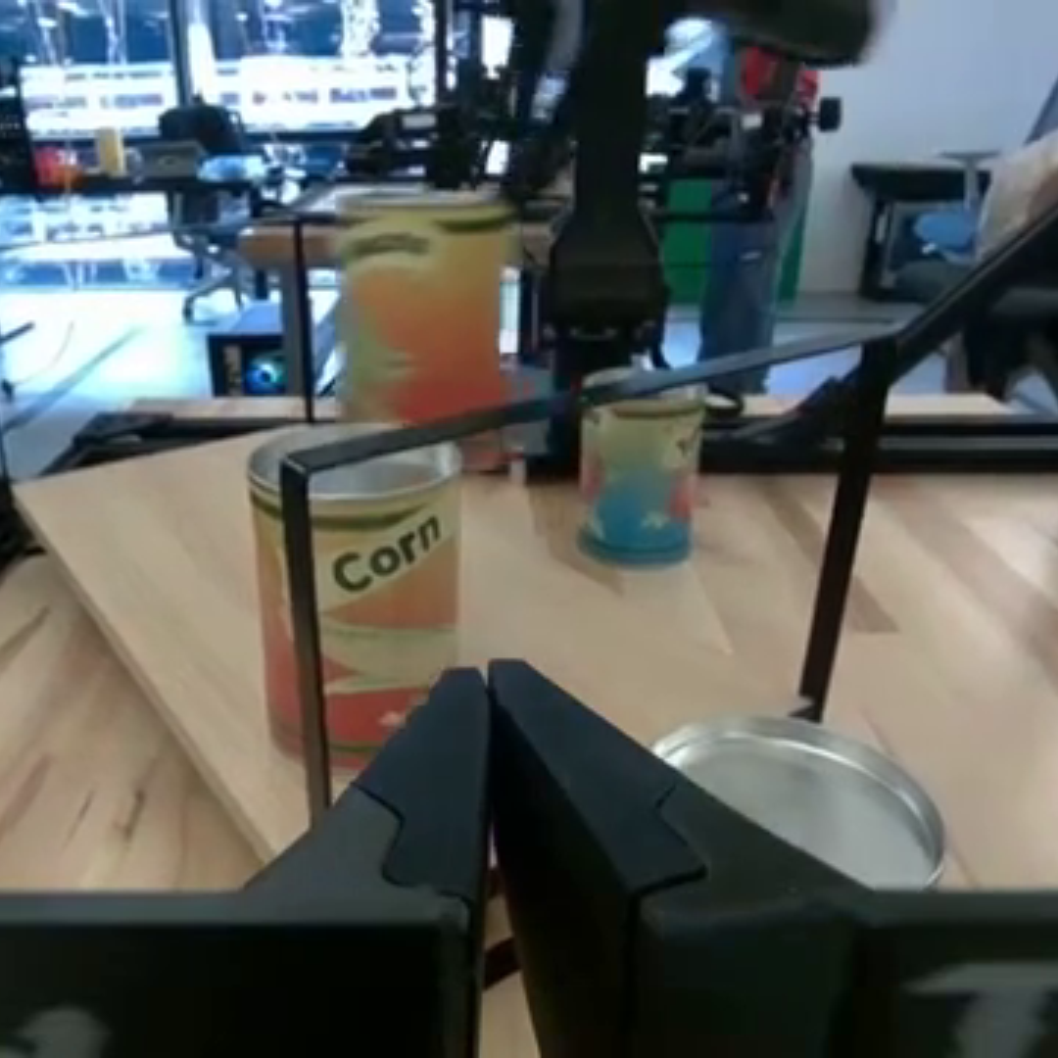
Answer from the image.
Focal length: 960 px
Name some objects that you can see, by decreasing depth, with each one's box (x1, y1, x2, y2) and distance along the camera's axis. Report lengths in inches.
- office chair: [159, 100, 253, 320]; 142.0 in
- yellow bottle: [97, 126, 126, 176]; 137.0 in
- silver metal lid: [250, 423, 461, 503]; 11.5 in
- corn can: [250, 423, 461, 767]; 10.9 in
- silver metal lid: [655, 717, 946, 890]; 9.0 in

